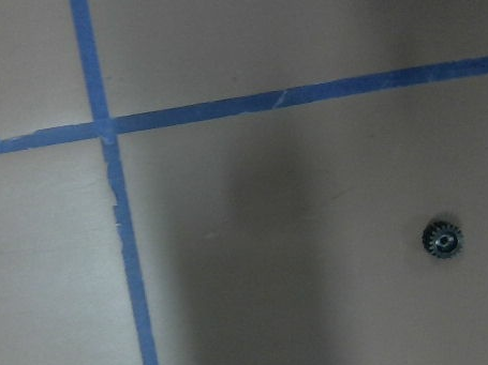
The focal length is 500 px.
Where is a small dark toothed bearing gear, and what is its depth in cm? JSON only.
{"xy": [444, 240], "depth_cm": 30.1}
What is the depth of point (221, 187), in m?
0.30
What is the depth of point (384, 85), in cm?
28.6
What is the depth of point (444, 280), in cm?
31.1
